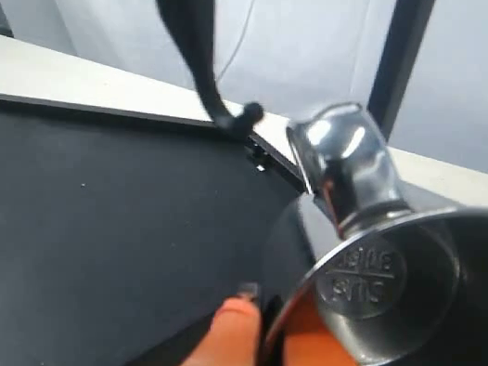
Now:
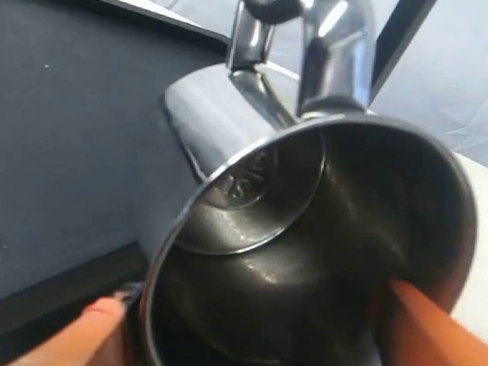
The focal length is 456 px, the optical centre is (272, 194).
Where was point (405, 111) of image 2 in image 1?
[453, 147]
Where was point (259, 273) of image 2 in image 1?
hidden
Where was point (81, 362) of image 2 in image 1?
on the gripper
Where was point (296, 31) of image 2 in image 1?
[328, 91]
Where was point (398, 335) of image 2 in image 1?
on the gripper
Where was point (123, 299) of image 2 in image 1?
on the gripper
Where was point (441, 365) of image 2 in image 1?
on the gripper
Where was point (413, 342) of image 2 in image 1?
on the gripper
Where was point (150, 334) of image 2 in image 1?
on the gripper
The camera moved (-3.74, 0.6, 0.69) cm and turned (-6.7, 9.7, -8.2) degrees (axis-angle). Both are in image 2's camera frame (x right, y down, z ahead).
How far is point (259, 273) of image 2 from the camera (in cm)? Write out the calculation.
In image 1: hidden, so can't triangulate
Estimated depth ≈ 15.7 cm
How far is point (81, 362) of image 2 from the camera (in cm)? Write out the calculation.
In image 1: it moves with the camera, so can't triangulate
Estimated depth ≈ 7.7 cm
